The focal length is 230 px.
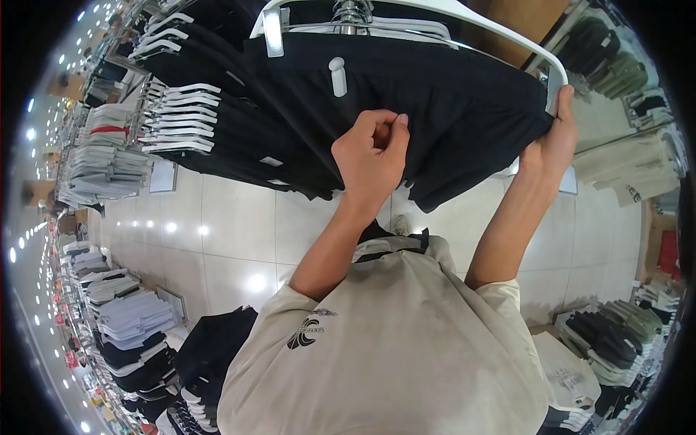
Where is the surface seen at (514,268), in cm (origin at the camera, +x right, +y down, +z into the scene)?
(25.8, 6.5, 28.4)

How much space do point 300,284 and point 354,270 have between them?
11.6cm

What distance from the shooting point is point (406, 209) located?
4.715 ft

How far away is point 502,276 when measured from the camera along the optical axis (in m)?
0.292

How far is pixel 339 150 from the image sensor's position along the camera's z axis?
229mm

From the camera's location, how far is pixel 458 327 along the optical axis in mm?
247

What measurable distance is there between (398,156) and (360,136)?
0.046m

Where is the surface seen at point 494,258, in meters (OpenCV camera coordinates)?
(0.211, 0.045, 0.281)

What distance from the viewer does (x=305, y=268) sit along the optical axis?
1.111 ft

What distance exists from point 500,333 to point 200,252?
218.6 cm

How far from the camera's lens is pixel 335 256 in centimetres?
30.1

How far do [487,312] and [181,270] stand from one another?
257.6 cm

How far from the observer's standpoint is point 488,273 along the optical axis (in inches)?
12.00

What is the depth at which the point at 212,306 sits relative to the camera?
1.724m

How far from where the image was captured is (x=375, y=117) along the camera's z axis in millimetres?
209

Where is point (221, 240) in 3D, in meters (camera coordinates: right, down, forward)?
(-1.096, 0.108, 1.654)
